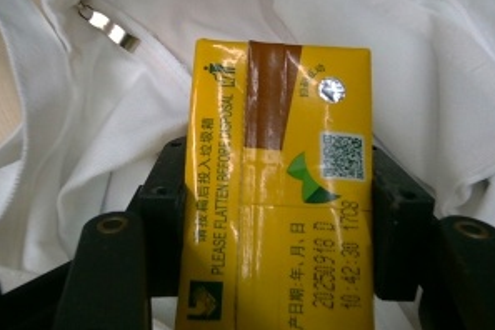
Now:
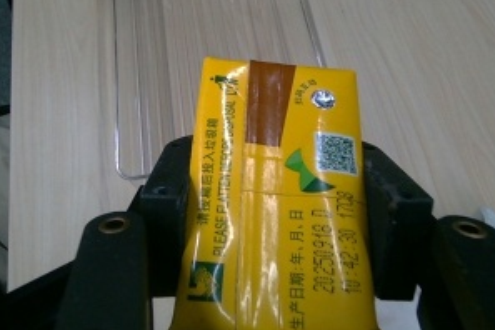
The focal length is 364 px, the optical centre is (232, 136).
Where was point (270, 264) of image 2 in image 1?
moved
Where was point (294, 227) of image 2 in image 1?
moved
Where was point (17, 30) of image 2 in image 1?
out of view
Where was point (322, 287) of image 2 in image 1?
moved
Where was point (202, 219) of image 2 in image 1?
moved
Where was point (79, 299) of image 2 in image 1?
on the gripper
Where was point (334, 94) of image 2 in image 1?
moved
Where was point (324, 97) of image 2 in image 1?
moved
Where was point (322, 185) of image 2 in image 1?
moved
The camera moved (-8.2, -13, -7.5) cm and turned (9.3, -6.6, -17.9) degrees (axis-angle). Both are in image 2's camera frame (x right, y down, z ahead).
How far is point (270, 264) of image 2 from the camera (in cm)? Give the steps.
Same point in image 1: it moved, so can't triangulate
Depth ≈ 7.3 cm
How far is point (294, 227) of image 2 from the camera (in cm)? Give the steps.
Same point in image 1: it moved, so can't triangulate
Depth ≈ 7.5 cm
